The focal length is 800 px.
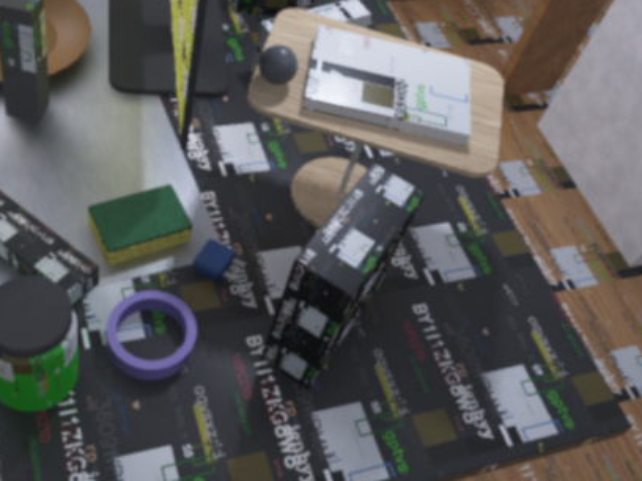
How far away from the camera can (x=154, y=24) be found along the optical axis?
116.8 cm

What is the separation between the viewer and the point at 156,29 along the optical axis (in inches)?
45.77

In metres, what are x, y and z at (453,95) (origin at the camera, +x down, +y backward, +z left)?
(-0.162, -0.895, -0.147)

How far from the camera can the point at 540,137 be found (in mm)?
2259

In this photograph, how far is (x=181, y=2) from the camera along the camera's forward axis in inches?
35.98

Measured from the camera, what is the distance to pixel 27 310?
0.730m

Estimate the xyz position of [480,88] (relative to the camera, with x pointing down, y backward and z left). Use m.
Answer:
(-0.176, -0.936, -0.184)

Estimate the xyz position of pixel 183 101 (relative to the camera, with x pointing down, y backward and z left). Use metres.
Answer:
(-0.157, -0.891, 0.155)

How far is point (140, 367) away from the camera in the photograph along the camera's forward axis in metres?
0.834

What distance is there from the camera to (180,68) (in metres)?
0.928

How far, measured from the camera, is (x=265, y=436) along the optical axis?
848mm

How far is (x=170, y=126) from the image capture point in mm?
1070
